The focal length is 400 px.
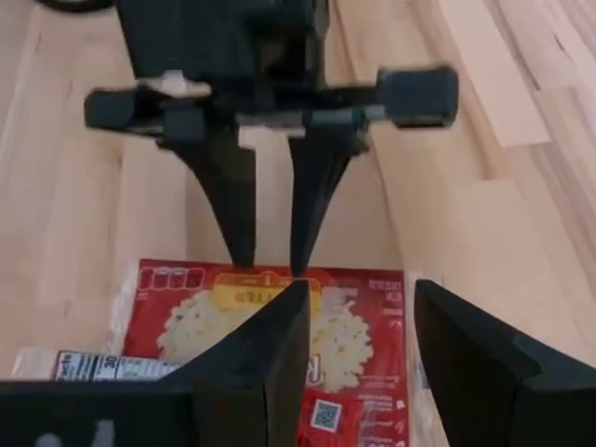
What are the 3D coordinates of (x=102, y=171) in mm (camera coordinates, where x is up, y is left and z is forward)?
(37, 138, 299)

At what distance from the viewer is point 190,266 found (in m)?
0.246

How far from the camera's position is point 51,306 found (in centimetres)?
25.5

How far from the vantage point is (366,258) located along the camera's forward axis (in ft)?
0.835

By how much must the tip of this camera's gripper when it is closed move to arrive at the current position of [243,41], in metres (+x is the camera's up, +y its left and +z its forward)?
(0.081, 0.038, 0.031)

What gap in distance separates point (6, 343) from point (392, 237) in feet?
0.784

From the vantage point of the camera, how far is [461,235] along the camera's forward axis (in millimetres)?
258

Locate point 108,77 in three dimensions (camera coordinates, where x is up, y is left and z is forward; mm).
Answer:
(119, 154, 342)

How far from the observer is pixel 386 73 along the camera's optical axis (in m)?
0.165

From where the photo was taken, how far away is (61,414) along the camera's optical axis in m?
0.036

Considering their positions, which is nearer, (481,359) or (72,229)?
(481,359)

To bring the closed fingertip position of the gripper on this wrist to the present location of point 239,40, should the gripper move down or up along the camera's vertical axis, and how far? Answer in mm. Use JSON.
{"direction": "up", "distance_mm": 81}

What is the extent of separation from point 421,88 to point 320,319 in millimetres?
132

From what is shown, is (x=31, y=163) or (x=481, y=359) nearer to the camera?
(x=481, y=359)

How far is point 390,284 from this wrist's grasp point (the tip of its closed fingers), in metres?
0.129

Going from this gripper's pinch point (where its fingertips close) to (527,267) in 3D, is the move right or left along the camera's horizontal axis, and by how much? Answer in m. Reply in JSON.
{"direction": "right", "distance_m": 0.126}

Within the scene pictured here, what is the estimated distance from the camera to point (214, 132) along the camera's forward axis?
0.198m

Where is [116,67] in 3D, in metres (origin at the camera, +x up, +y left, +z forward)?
(0.129, 0.150, 0.347)

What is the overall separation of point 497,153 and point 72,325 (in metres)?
0.303

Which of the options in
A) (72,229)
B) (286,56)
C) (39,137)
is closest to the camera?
(286,56)

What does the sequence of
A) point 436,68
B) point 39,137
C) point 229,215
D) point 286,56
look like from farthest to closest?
point 39,137 → point 229,215 → point 286,56 → point 436,68

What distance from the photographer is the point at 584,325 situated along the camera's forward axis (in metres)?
0.226

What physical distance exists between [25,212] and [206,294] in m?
0.150

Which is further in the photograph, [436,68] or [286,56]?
[286,56]

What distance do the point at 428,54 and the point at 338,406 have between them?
28.6cm

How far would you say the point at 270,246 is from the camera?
26.3cm

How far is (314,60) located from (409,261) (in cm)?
13.5
